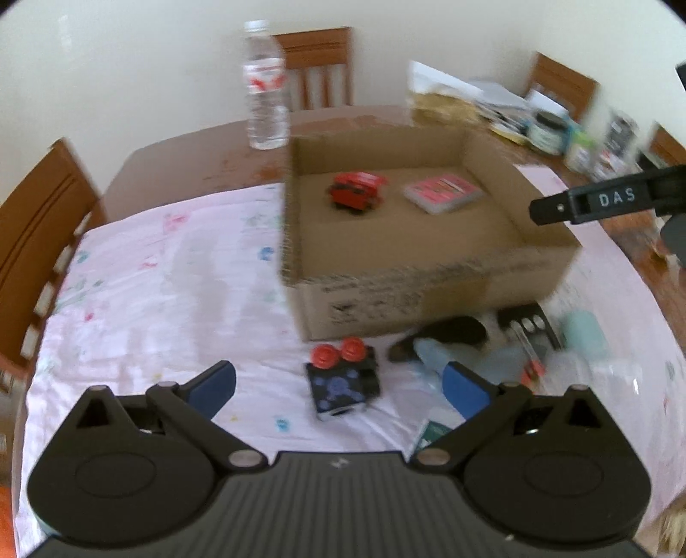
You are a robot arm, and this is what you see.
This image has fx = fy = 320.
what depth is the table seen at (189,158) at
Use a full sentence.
From the viewpoint of this photo, the table seen at (189,158) is 0.482 m away.
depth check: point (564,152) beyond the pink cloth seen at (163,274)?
Yes
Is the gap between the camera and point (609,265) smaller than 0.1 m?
No
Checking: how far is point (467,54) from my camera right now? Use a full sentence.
The camera is separated from point (467,54) by 1.027 m.
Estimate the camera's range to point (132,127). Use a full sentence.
The camera is separated from point (132,127) by 0.985 m.
